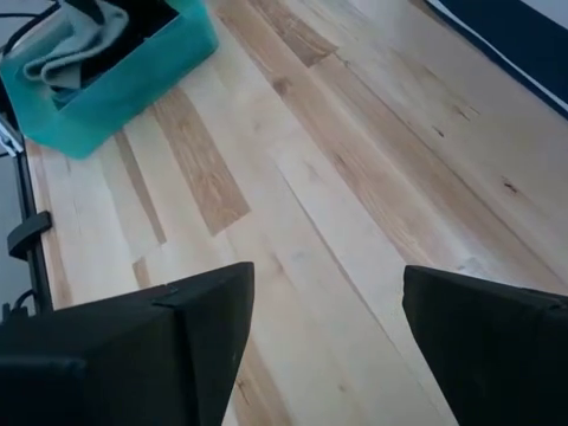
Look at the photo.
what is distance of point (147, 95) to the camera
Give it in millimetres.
483 mm

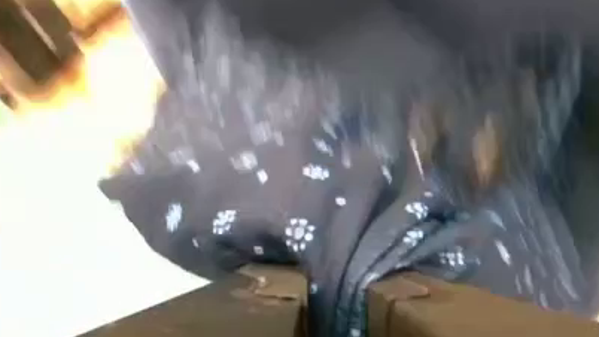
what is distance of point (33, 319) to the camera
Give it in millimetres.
505 mm

